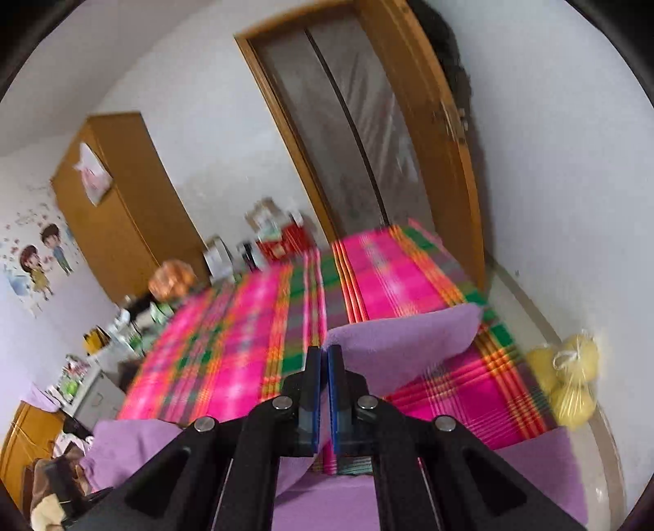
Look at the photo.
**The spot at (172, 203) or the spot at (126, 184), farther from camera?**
The spot at (172, 203)

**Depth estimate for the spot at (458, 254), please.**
48.0 inches

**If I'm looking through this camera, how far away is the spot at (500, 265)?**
44.2 inches

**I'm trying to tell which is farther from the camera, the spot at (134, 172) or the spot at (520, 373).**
The spot at (134, 172)

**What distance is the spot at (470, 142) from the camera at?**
38.5 inches

